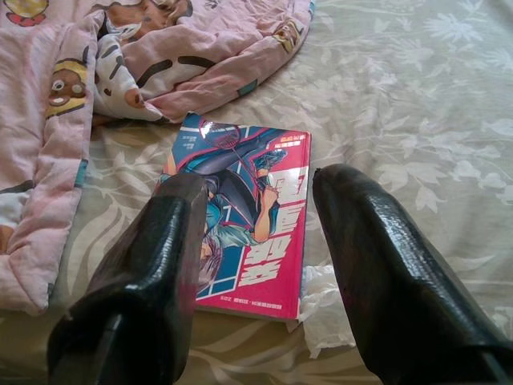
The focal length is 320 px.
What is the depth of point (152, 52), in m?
0.38
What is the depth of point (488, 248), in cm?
27.9
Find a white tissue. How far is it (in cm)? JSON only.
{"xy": [323, 316], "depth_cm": 24.3}
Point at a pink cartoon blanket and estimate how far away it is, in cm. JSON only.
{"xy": [154, 60], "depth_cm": 38.1}
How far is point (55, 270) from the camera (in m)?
0.27
